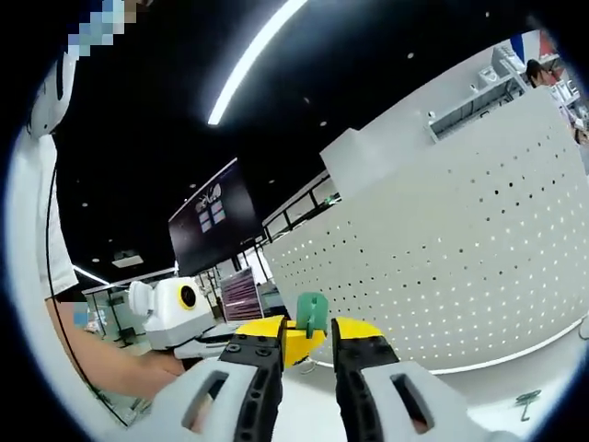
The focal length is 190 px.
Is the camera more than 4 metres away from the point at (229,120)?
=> no
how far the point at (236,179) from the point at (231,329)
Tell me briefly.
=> About 0.641 metres.
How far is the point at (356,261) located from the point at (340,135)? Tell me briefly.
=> Roughly 3.029 metres.
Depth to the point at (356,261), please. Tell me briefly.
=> I'd say 0.325 metres.
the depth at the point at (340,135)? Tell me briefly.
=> Close to 2.895 metres.
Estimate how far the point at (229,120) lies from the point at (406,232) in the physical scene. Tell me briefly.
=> Just about 2.438 metres.
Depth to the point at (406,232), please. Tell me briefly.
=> I'd estimate 0.255 metres.
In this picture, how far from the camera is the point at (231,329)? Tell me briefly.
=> Estimated at 0.178 metres.
